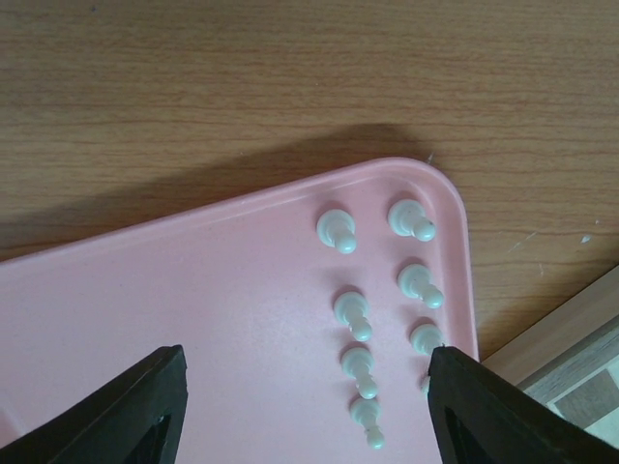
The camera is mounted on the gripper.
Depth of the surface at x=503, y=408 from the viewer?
2.4 in
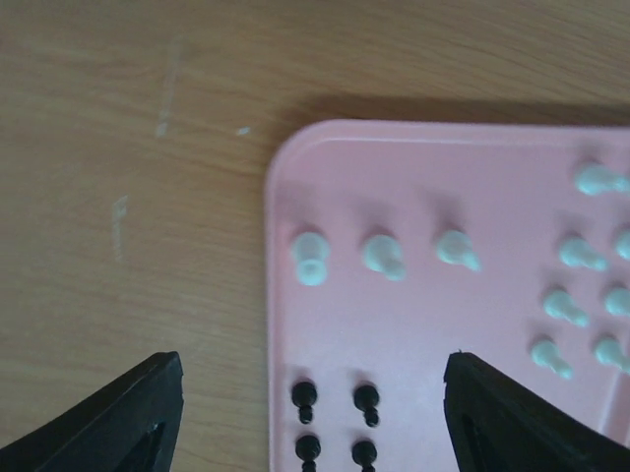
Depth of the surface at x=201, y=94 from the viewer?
7.3 in
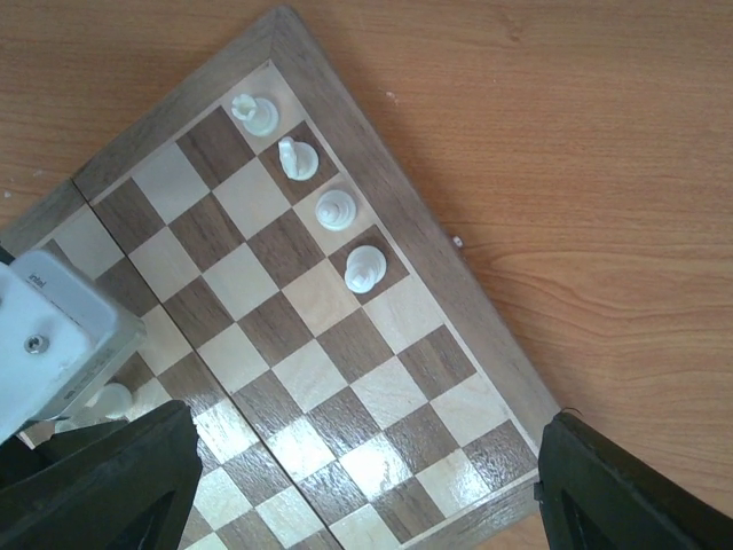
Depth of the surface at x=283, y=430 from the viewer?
9.6 in
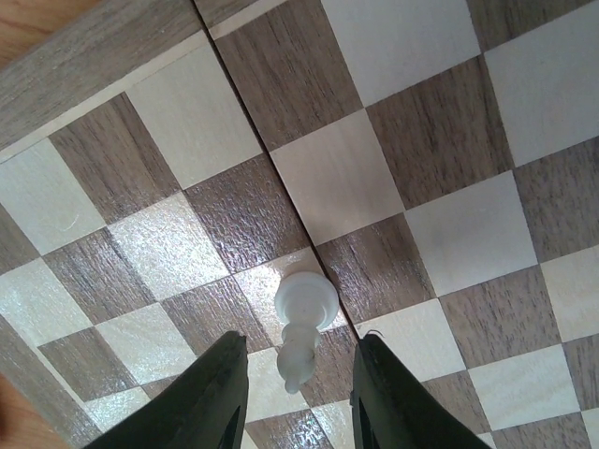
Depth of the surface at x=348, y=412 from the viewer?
5.3 in
